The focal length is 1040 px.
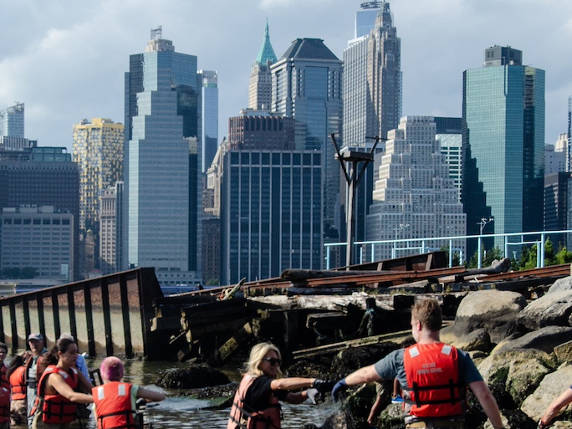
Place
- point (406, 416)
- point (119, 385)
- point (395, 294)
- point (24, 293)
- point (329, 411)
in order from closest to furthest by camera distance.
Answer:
point (406, 416) < point (119, 385) < point (329, 411) < point (395, 294) < point (24, 293)

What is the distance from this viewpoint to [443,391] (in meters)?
7.89

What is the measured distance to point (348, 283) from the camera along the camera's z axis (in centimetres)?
2922

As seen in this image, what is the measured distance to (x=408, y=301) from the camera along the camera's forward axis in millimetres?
24934

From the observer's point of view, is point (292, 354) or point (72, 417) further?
point (292, 354)

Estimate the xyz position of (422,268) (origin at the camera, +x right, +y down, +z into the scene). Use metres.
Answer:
(4.28, 1.71, 33.24)

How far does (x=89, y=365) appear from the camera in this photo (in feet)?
111

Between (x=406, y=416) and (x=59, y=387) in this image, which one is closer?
(x=406, y=416)

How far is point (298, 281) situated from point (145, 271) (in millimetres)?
4998

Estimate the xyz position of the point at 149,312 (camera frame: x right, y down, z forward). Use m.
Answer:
(-4.24, 3.04, 31.85)

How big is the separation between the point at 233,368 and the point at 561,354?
14.5 m

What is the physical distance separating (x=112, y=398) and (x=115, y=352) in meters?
24.7

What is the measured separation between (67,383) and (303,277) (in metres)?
19.5

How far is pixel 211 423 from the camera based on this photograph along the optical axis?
18.3m

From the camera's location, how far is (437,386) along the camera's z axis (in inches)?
311

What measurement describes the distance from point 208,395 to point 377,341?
167 inches

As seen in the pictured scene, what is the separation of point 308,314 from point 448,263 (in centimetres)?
893

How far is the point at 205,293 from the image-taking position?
33.2 meters

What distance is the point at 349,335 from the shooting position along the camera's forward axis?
27.6m

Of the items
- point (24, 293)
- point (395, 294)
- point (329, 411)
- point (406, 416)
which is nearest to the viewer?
point (406, 416)

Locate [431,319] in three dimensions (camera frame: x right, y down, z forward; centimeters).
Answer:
(108, 79, 790)

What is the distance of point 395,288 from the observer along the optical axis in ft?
86.9

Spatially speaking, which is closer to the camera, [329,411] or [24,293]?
[329,411]
